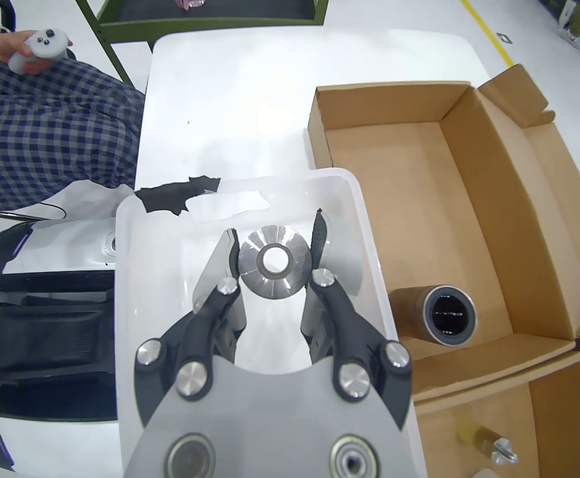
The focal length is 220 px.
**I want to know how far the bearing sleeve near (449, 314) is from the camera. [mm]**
The distance from the camera to the bearing sleeve near (449, 314) is 185 mm.

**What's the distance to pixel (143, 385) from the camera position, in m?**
Relative to the camera, pixel (143, 385) sits at a depth of 0.061 m.

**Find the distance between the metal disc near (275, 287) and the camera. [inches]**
Relative to the camera, the metal disc near (275, 287) sits at a depth of 4.2 in.

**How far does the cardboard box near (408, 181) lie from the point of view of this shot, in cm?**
The depth of the cardboard box near (408, 181) is 28.2 cm.

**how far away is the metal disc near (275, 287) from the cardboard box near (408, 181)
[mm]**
The real-world distance between the cardboard box near (408, 181) and the metal disc near (275, 287) is approximately 264 mm.

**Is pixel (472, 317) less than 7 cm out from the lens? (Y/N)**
N

